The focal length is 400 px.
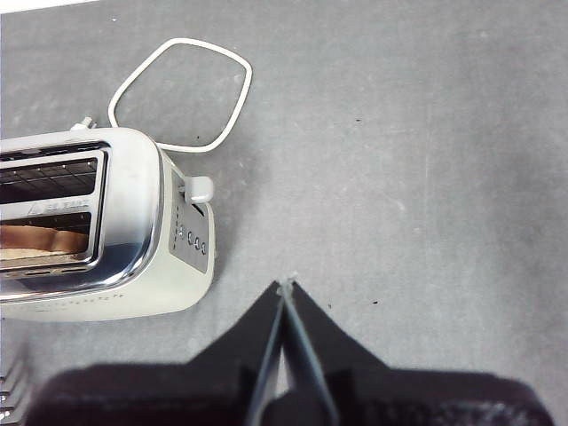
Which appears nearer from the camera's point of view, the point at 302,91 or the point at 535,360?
the point at 535,360

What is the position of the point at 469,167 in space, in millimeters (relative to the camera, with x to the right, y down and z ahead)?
(224, -56, 504)

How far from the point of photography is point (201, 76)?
0.604 metres

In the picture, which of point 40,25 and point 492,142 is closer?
point 492,142

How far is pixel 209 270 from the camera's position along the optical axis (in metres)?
0.462

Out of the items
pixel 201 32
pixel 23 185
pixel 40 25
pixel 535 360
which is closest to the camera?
pixel 23 185

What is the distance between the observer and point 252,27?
0.625 m

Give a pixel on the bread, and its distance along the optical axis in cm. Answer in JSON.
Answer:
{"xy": [41, 240], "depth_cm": 30.8}

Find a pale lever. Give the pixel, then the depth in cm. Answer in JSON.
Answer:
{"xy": [198, 189], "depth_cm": 38.7}

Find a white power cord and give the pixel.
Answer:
(143, 66)

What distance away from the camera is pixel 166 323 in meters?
0.484

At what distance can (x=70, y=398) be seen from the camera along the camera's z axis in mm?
52

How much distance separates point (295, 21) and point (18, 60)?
45.9 cm

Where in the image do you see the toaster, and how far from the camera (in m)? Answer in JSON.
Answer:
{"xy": [133, 258], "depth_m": 0.326}

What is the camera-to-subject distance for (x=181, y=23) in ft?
2.115

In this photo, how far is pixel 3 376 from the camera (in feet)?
1.580

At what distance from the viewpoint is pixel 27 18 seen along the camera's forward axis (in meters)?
0.690

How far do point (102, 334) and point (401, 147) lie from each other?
17.38 inches

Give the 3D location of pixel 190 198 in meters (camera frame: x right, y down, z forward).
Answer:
(-0.097, -0.013, 0.385)

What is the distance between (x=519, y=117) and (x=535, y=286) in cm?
21.8

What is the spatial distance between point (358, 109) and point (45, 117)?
0.469 m
